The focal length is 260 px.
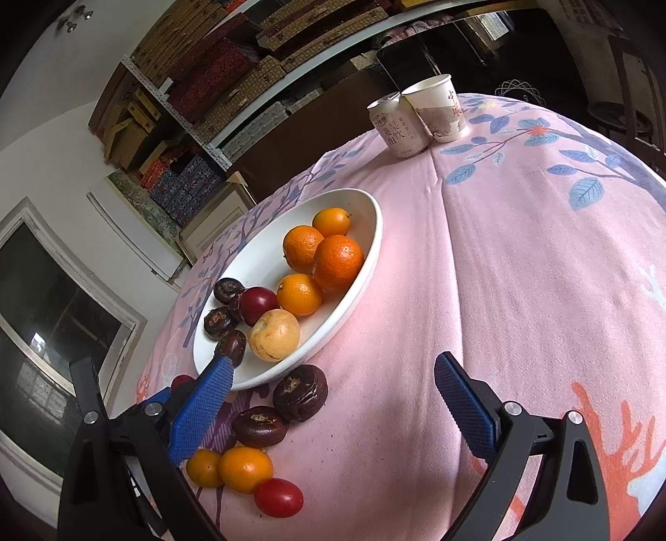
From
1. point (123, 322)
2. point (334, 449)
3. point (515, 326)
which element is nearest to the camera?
point (515, 326)

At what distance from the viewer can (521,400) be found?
8.8 cm

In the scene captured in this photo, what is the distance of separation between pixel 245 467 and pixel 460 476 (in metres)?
0.128

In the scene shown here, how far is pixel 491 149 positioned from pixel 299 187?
38.5 centimetres

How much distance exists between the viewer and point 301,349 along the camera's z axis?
0.155m

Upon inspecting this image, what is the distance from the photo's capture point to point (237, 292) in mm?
289

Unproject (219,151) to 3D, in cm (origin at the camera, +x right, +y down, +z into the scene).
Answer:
(-60.4, -69.0, 111.3)

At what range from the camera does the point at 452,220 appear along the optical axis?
194mm

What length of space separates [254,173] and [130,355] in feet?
3.858

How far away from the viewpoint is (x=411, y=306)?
17.1cm

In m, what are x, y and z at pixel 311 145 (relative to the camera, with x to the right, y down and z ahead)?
(-0.105, -0.633, 1.050)

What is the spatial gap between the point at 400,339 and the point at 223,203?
132.4 centimetres

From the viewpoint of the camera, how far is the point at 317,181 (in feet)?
1.542

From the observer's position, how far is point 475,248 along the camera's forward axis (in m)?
0.161

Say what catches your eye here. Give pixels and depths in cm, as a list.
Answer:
- can (398,125): 28.8 cm
- plate (366,266): 17.0 cm
- cherry tomato (278,496): 10.7 cm
- paper cup (441,108): 24.3 cm

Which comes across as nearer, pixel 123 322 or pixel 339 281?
pixel 339 281

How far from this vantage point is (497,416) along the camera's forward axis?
60mm
